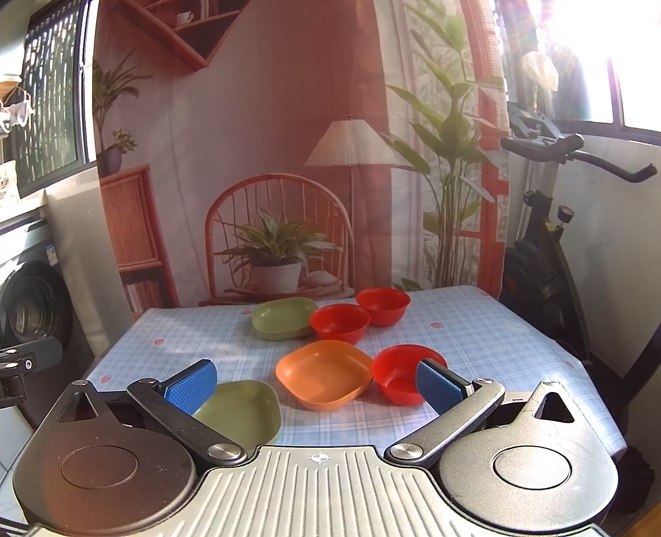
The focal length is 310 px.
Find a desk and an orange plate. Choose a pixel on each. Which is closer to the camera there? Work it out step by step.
Desk: at (476, 331), depth ≈ 57.6 cm
Orange plate: at (324, 372), depth ≈ 51.6 cm
Compare the depths: 51.6 < 57.6
Closer to the camera: orange plate
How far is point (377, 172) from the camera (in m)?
0.752
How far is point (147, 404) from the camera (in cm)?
7.2
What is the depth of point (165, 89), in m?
0.636
